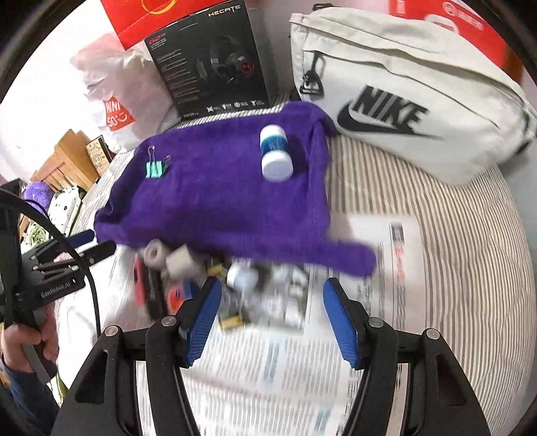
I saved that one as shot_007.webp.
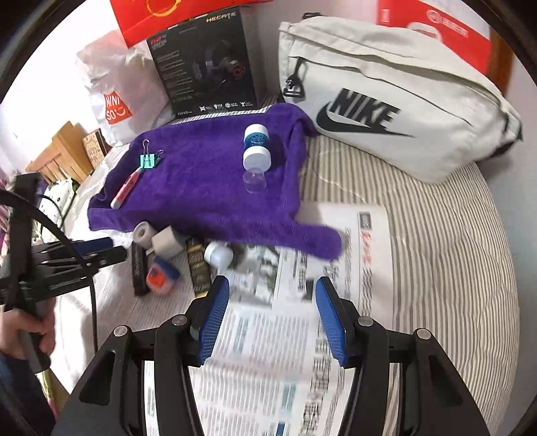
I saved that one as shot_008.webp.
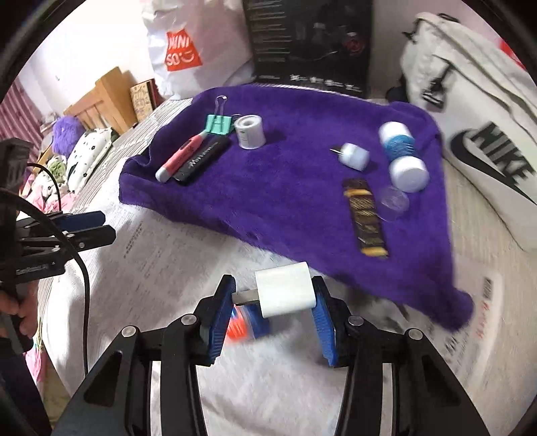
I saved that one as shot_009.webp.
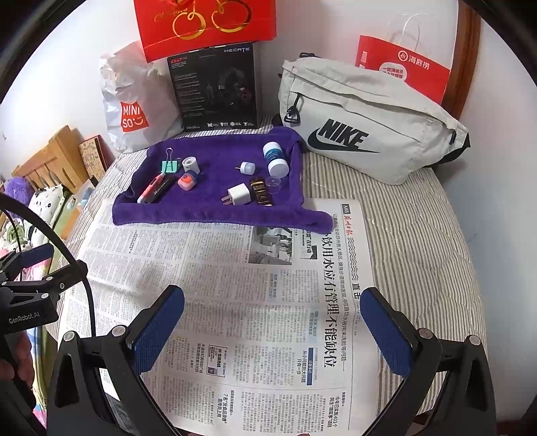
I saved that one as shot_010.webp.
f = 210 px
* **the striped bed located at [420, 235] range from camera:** 303 mm.
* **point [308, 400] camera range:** 177 mm.
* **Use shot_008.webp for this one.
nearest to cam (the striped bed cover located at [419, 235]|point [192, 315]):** Point [192, 315].
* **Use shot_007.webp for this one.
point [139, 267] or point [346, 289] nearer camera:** Point [346, 289].
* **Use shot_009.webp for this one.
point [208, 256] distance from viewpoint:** 174 mm.
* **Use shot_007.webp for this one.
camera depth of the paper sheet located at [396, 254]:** 173 mm.
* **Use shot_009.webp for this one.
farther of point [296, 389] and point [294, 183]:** Point [294, 183].
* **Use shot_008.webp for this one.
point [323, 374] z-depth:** 138 mm.
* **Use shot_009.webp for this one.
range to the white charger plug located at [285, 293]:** 100 mm.
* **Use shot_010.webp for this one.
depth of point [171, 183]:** 368 mm.
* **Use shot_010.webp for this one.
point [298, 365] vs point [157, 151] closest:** Point [298, 365].
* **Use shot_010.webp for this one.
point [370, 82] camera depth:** 288 mm.
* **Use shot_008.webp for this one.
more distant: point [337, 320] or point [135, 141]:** Point [135, 141].
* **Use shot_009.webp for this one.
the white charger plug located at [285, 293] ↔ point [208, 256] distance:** 98 mm.
